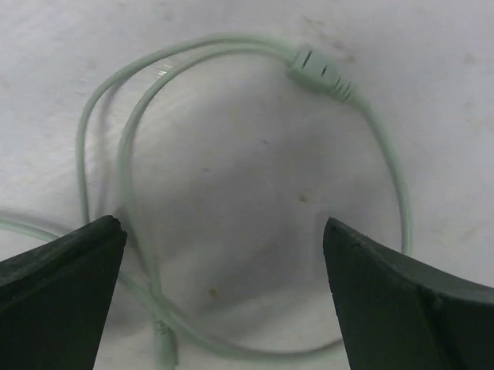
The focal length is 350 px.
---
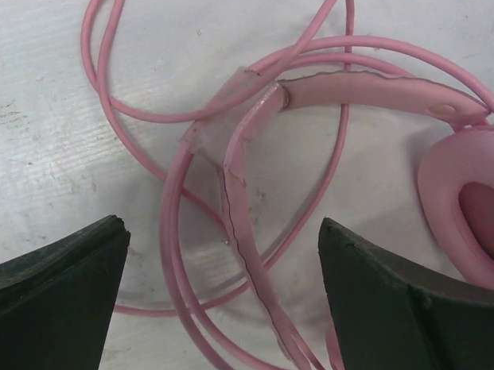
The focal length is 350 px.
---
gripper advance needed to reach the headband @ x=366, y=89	2 in.
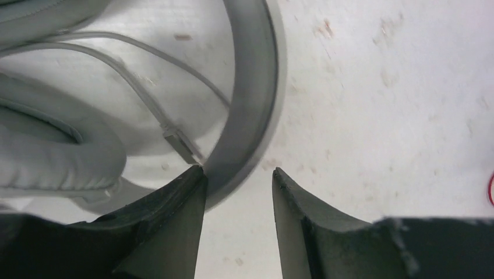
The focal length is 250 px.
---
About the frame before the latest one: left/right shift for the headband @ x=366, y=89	Right by 3 in.
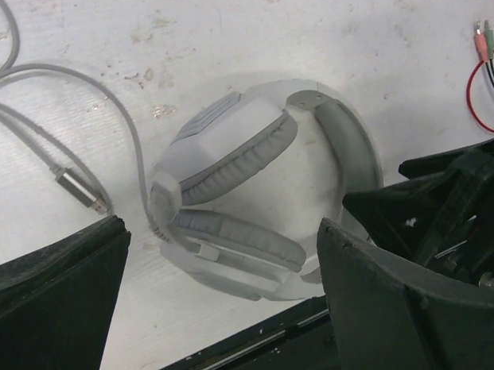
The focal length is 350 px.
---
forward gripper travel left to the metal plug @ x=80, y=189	4 in.
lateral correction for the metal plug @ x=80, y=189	Left.
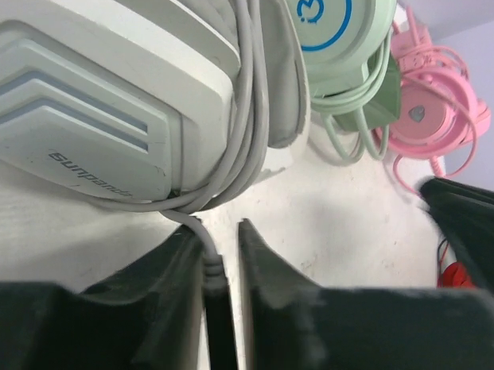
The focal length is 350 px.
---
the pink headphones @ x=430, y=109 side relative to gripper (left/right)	Right.
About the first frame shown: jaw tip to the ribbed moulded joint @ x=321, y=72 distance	3 in.
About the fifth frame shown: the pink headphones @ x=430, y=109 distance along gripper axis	8 in.
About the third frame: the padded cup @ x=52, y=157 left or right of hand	Left.
